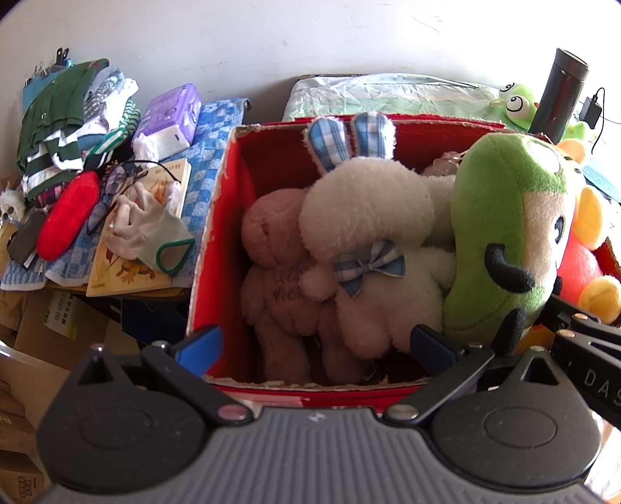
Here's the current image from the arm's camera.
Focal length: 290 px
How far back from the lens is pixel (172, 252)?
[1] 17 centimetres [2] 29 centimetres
2
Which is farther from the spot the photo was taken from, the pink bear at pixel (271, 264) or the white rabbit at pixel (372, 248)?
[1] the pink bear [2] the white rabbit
1
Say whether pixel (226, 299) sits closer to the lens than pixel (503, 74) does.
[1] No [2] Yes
2
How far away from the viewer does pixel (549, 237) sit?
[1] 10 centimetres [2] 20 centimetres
1
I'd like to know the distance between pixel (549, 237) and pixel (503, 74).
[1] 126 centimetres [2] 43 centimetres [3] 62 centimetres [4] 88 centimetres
3
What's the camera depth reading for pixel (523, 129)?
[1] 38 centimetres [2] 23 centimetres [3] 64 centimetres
1
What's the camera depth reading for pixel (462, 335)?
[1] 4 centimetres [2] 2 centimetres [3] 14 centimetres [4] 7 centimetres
3
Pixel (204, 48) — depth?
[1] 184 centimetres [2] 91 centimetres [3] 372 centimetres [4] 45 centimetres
4
